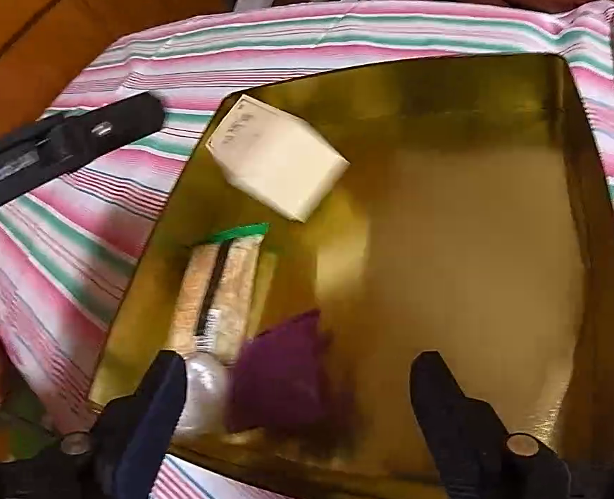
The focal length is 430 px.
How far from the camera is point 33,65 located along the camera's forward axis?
2.559 ft

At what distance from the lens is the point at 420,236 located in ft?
0.89

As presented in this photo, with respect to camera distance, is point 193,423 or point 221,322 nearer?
point 193,423

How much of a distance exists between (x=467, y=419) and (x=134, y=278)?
0.24 meters

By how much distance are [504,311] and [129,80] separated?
63.2cm

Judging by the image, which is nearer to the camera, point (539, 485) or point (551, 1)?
point (539, 485)

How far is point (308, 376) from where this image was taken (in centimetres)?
21.8

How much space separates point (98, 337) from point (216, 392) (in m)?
0.17

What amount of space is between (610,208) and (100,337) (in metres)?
0.37

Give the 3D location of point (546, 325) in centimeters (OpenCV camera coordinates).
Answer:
(13.1, 4.2, 21.0)

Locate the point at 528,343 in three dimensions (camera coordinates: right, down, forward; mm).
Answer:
(120, 51, 209)

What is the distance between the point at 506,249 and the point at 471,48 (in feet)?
0.72

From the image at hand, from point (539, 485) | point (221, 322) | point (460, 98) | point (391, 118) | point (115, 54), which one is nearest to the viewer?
point (539, 485)

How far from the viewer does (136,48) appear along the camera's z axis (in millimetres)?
695

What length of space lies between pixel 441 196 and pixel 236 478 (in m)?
0.21

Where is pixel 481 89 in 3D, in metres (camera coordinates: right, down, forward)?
(0.129, -0.117, 0.287)

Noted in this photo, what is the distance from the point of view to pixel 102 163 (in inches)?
19.75

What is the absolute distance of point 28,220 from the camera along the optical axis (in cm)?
50.7

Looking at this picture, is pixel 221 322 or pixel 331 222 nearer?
pixel 221 322

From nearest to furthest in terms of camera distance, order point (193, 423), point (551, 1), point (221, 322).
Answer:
1. point (193, 423)
2. point (221, 322)
3. point (551, 1)

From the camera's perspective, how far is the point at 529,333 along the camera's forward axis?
0.21 metres

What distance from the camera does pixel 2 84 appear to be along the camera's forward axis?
2.398ft

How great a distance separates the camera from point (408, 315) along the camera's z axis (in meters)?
0.25
